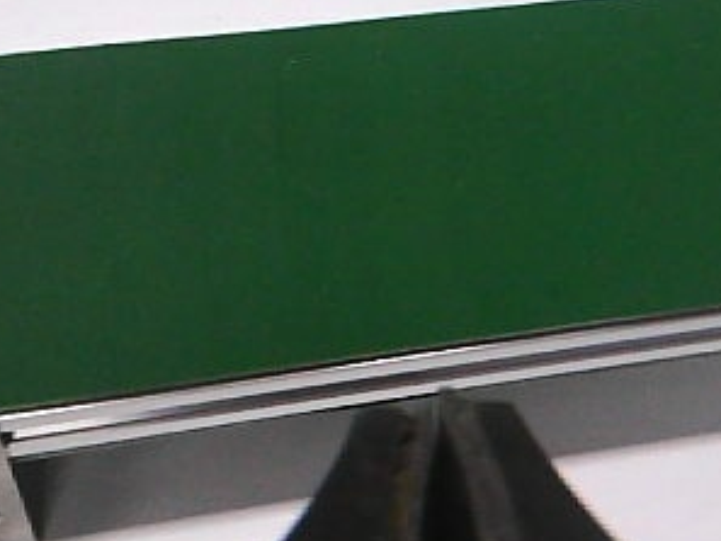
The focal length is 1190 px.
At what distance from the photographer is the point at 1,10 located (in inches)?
21.41

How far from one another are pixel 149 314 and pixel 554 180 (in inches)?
5.29

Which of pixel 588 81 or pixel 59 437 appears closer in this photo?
pixel 59 437

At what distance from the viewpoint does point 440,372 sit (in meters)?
0.34

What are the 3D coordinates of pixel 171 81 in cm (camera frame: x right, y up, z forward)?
(-6.5, 6.5, 41.2)

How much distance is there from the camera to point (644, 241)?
365 mm

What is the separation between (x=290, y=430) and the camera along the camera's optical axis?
1.334 feet

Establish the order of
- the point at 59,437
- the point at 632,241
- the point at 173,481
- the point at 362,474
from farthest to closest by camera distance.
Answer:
the point at 173,481
the point at 632,241
the point at 59,437
the point at 362,474

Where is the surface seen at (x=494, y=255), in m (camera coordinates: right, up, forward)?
(0.041, 0.004, 0.362)

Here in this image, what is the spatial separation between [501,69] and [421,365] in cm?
12.7

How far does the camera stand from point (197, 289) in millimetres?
356

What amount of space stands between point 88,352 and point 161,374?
22 mm

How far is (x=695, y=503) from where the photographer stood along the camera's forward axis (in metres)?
0.39

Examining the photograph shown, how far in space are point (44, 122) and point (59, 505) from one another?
0.12m

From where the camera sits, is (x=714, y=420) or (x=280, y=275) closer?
(x=280, y=275)

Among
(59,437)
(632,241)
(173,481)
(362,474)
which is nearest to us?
(362,474)

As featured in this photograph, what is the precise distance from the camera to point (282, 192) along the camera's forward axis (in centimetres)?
38.0

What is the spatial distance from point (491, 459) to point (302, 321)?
245 mm

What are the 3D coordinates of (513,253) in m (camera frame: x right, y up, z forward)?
(0.047, 0.005, 0.363)

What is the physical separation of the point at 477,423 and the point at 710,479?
30.5 cm

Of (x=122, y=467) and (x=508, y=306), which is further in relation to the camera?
(x=122, y=467)

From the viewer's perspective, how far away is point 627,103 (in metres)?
0.41

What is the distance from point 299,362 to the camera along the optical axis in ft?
1.11
